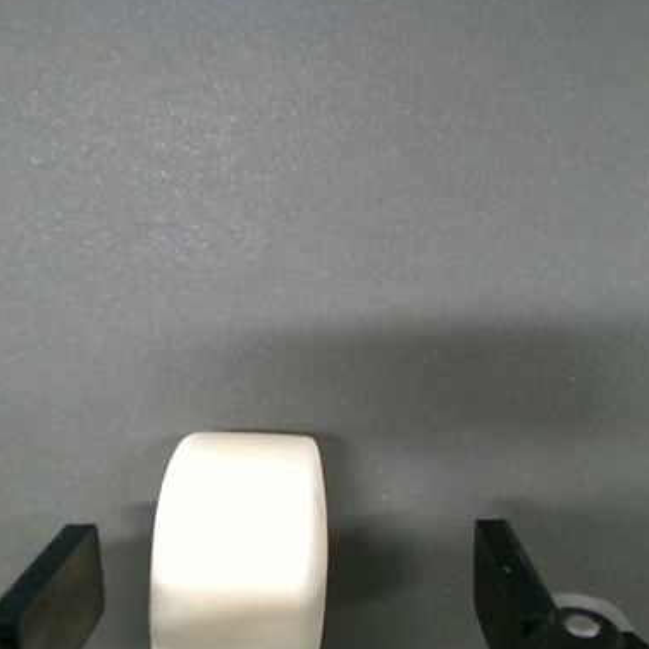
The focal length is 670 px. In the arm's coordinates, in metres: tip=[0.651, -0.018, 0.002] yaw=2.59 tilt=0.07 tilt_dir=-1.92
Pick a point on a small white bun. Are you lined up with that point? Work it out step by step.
Small white bun: pixel (240, 567)
Going straight down, the gripper lands at: (290, 567)
Error right in the picture ≈ -0.008 m
Error up in the picture ≈ 0.011 m
Picture right, in the arm's axes = (cos(yaw), sin(yaw)) = (cos(2.59), sin(2.59)) = (-0.852, 0.524)
Picture up, in the arm's axes = (-sin(yaw), cos(yaw)) = (-0.524, -0.852)
Move = error right × picture right + error up × picture up = -0.008 × (-0.852, 0.524) + 0.011 × (-0.524, -0.852) = (0.001, -0.014) m
New position = tip + move = (0.651, -0.018) + (0.001, -0.014) = (0.652, -0.032) m
Distance to move = √(0.001² + (-0.014)²) = 0.014 m
Lined up (within 0.02 m)? 0.014 < 0.02, so yes
